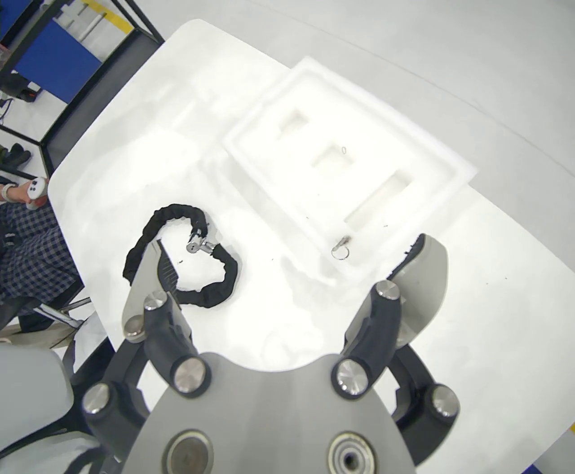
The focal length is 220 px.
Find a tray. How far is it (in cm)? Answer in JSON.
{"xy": [270, 111], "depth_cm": 34.3}
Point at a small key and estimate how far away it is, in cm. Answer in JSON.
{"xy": [339, 247], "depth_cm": 26.9}
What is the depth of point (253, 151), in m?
0.33
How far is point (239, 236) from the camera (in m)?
0.35
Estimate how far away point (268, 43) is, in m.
1.24
